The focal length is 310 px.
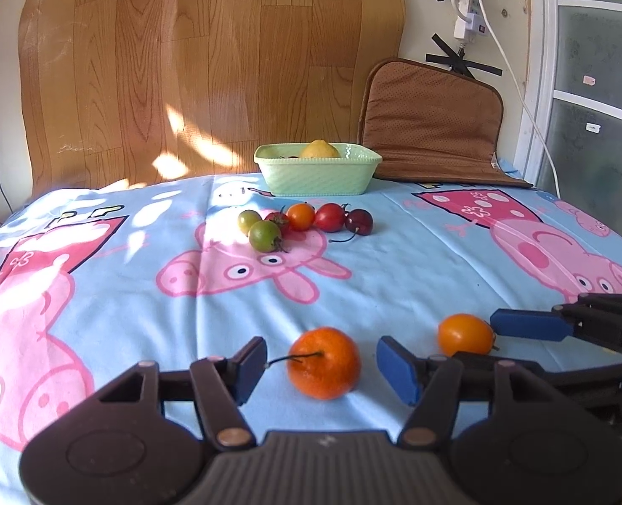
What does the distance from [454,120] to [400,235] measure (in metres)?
0.452

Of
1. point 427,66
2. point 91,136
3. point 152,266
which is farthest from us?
point 427,66

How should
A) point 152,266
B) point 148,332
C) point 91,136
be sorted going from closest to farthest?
point 148,332 → point 152,266 → point 91,136

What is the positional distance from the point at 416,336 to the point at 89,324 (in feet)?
0.771

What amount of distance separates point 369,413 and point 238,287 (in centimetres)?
13.3

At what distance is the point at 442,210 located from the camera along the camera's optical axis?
37.9cm

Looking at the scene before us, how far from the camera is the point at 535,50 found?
521mm

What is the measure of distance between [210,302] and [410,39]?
614 mm

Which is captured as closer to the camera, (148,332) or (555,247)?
(148,332)

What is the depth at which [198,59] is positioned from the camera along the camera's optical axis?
0.442 meters

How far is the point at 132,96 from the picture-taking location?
1.466 feet

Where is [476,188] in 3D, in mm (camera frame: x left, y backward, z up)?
(-288, -488, 117)

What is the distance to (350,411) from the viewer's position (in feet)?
0.481

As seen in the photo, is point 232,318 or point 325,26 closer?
point 232,318

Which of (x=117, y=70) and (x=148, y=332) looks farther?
(x=117, y=70)

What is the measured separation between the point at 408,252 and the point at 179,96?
1.532ft

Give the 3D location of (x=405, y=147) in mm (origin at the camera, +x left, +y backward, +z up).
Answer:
(-194, -606, 221)

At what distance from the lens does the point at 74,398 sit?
0.438 ft

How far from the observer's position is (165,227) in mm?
322

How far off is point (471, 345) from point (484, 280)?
109mm

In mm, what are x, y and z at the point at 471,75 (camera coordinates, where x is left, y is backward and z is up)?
(-357, -562, 410)

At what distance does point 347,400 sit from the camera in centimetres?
15.2

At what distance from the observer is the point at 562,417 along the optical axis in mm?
48
